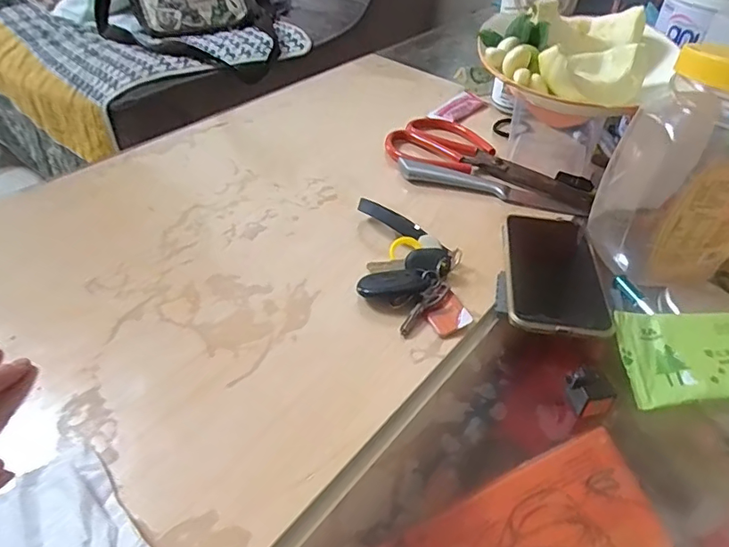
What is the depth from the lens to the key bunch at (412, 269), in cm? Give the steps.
Edges: (404, 216), (404, 337)
Physical size parallel to the image plane ≈ 10.2 cm
Size in pixels = 337 − 216 = 121 px
Focal length ≈ 510 px
Depth = focal length × physical size ÷ size in pixels = 510 × 10.2 ÷ 121 = 43.0 cm
